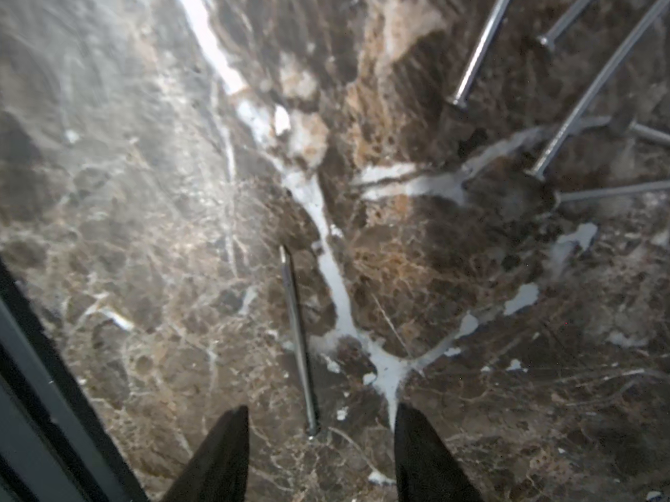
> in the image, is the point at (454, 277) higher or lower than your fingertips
higher
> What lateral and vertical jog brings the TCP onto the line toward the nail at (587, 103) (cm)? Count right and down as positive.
(6.7, -7.5)
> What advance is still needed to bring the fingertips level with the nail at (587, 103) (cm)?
2.9
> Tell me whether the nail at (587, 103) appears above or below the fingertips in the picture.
above
